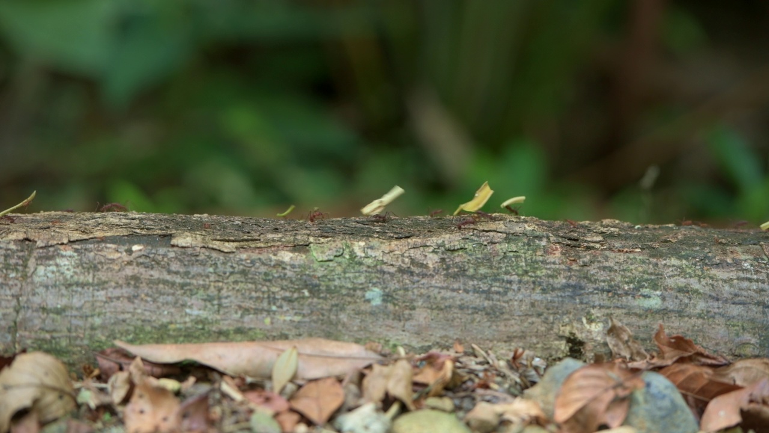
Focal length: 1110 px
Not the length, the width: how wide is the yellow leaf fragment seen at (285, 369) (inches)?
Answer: Around 0.4 in.
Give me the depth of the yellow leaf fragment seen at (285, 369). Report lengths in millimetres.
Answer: Around 498 mm.
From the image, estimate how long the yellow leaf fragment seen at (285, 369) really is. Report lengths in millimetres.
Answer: Around 23 mm.
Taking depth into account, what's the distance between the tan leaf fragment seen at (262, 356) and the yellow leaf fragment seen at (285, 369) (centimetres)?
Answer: Around 1.4 cm.
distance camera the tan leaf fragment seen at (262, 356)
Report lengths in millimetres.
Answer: Around 505 mm.
